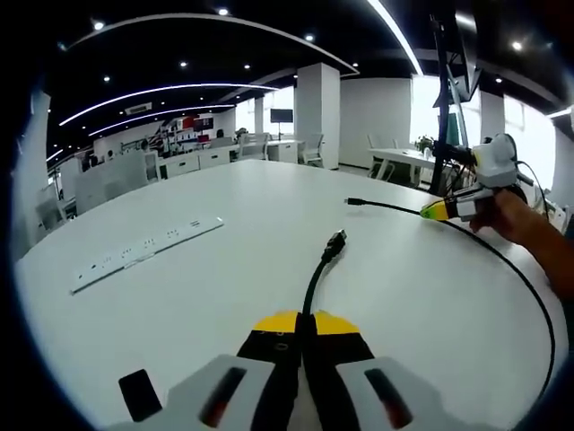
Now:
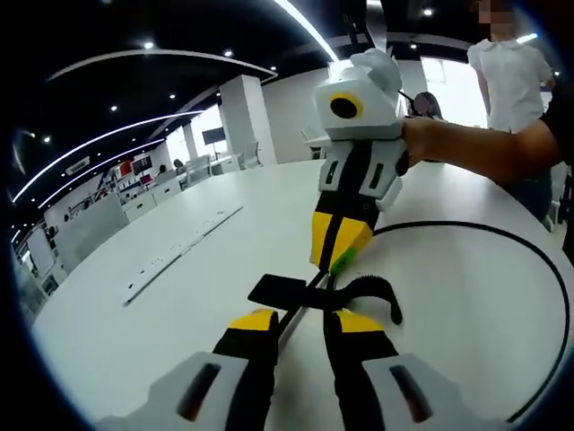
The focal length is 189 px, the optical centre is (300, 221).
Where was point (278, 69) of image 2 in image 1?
[360, 67]
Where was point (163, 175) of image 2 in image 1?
[220, 140]
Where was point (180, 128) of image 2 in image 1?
[252, 100]
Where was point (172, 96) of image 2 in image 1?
[247, 67]
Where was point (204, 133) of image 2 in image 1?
[272, 110]
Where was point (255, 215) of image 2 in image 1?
[208, 249]
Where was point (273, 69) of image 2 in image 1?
[355, 66]
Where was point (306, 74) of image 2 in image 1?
[387, 79]
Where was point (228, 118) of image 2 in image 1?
[299, 103]
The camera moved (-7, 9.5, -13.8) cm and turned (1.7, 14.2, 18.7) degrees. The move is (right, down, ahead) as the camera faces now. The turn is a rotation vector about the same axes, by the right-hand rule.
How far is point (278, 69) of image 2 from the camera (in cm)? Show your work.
In image 1: (360, 67)
Lens distortion: too large to triangulate
Depth by eye ≈ 366.0 cm
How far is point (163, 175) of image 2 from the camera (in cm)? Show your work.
In image 1: (220, 140)
Lens distortion: too large to triangulate
Depth by eye ≈ 285.7 cm
